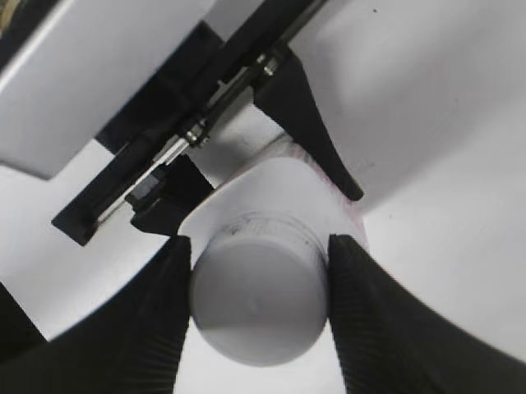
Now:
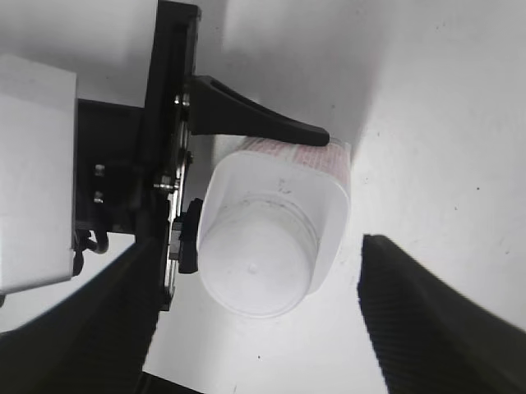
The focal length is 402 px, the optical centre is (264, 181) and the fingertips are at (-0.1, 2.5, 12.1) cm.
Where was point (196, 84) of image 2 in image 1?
[289, 60]
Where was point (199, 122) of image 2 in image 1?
[268, 99]
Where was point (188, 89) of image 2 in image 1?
[278, 59]
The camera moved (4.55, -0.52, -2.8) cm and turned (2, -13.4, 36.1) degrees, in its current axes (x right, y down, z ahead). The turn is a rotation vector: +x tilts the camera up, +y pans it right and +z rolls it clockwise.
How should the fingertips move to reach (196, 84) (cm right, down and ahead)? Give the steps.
In image 1: (289, 60)
Lens distortion: small
With the camera's turn undone = (289, 60) rotated by (-2, 13.4, -36.1) degrees = (305, 52)
Disparity in x = 305 - 196 = 109 px
Pixels from centre = 305 - 264 = 41 px
Depth = (focal length * move right - pixels from centre * move ahead) / disparity = (402 * 4.55 - 41 * (-2.8)) / 109 = (1829.1 - (-114.8)) / 109 = 1943.9 / 109 = 17.8 cm
Right of the camera = (x - centre x) * depth / focal length = (196 - 264) * 17.8 / 402 = -3.0 cm
Down from the camera = (y - centre y) * depth / focal length = (84 - 181) * 17.8 / 402 = -4.3 cm
From the fingertips = (right, down, depth) - fingertips = (-3.0, -4.3, 17.8) - (-0.1, 2.5, 12.1) = (-2.9, -6.8, 5.7) cm
Between the fingers? no
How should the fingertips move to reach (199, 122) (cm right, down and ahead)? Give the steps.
In image 1: (268, 99)
Lens distortion: small
With the camera's turn undone = (268, 99) rotated by (-2, 13.4, -36.1) degrees = (311, 96)
Disparity in x = 311 - 199 = 112 px
Pixels from centre = 311 - 264 = 47 px
Depth = (focal length * move right - pixels from centre * move ahead) / disparity = (402 * 4.55 - 47 * (-2.8)) / 112 = (1829.1 - (-131.6)) / 112 = 1960.7 / 112 = 17.5 cm
Right of the camera = (x - centre x) * depth / focal length = (199 - 264) * 17.5 / 402 = -2.8 cm
Down from the camera = (y - centre y) * depth / focal length = (122 - 181) * 17.5 / 402 = -2.6 cm
From the fingertips = (right, down, depth) - fingertips = (-2.8, -2.6, 17.5) - (-0.1, 2.5, 12.1) = (-2.7, -5.1, 5.4) cm
Between the fingers? no
